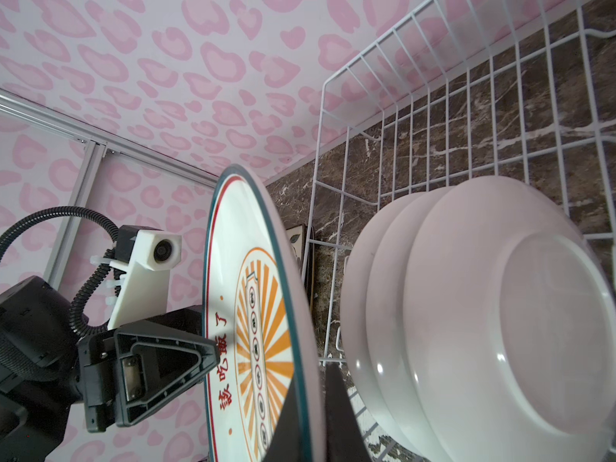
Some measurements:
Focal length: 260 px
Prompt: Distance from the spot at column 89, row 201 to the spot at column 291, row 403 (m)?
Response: About 0.780 meters

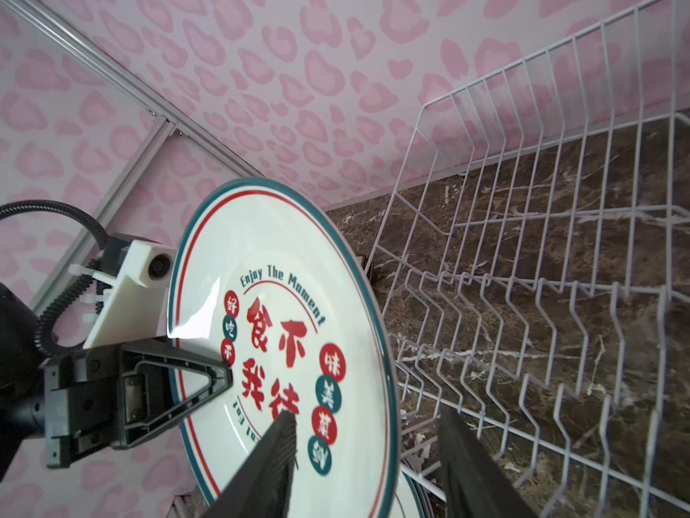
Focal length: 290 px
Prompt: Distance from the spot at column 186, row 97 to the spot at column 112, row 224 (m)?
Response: About 0.302 meters

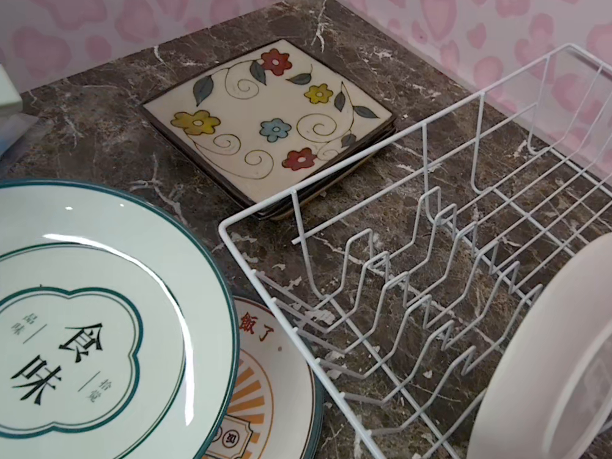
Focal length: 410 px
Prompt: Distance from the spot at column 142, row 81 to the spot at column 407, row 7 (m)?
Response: About 0.405 meters

